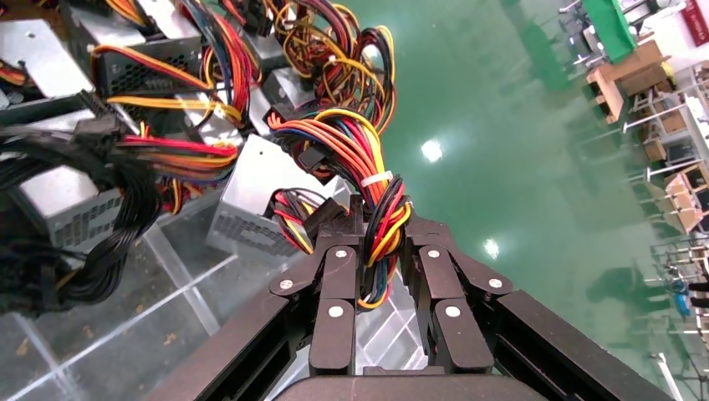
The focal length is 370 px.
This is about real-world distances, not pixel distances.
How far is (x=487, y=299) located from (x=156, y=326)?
0.38 m

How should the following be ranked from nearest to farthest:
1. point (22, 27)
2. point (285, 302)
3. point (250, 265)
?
point (285, 302)
point (22, 27)
point (250, 265)

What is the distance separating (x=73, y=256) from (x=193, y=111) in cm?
14.2

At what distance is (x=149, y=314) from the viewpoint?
370 mm

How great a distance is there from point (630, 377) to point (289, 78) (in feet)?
1.27

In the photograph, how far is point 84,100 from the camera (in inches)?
9.29

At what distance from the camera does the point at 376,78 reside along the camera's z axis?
0.35 m

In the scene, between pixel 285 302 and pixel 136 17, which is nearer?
pixel 285 302

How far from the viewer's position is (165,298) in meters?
0.38

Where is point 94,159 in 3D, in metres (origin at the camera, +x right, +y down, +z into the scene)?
(-0.137, -0.023, 0.189)

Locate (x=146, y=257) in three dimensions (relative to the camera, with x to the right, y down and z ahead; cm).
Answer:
(-22.1, 5.6, 38.2)

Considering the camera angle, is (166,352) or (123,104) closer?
(123,104)

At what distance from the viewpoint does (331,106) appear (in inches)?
14.80

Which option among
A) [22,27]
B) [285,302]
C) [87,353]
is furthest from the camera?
[87,353]

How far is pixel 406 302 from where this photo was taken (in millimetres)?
577

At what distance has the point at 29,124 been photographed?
9.49 inches

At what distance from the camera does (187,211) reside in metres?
0.41

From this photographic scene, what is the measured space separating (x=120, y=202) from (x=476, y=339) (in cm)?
29.6

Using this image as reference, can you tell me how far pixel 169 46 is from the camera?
1.017 feet

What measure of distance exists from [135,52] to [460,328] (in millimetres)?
305

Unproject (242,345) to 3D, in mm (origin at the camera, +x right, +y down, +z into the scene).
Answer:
(-25, 31, 79)

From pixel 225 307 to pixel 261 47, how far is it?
29.0 centimetres
